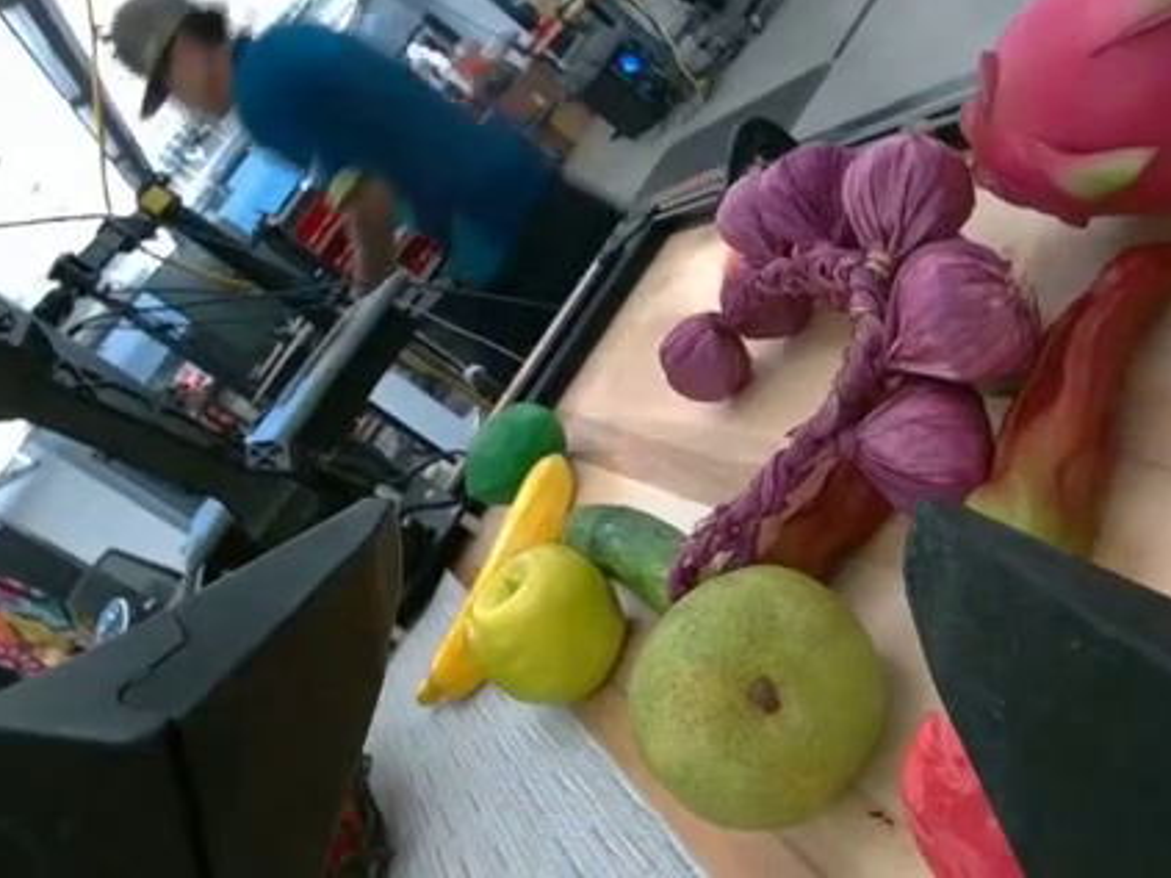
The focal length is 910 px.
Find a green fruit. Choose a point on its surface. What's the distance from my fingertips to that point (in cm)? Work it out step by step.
Where the fingertips would meet: at (657, 531), depth ≈ 10.9 cm
Green fruit: at (757, 679), depth ≈ 26.6 cm
Ahead = object depth - fingertip depth = 26.6 - 10.9 = 15.7 cm
Right of the fingertips ≈ 4.5 cm
Down from the fingertips ≈ 7.1 cm
Total distance = √(ahead² + right² + down²) = √(15.7² + 4.5² + 7.1²) = 17.8 cm
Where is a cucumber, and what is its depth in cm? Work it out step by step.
Pixel: (627, 541)
Edges: (609, 573), (651, 515)
Apparent span = √((651 - 609)² + (573 - 515)²) = 72 px
Actual span ≈ 3.4 cm
Distance = focal length · actual span / apparent span = 910 · 3.4 / 72 = 43.0 cm
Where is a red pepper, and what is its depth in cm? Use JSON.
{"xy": [834, 516], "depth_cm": 32.7}
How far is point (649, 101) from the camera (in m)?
3.548
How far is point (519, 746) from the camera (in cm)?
45.5
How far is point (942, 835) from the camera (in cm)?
17.2
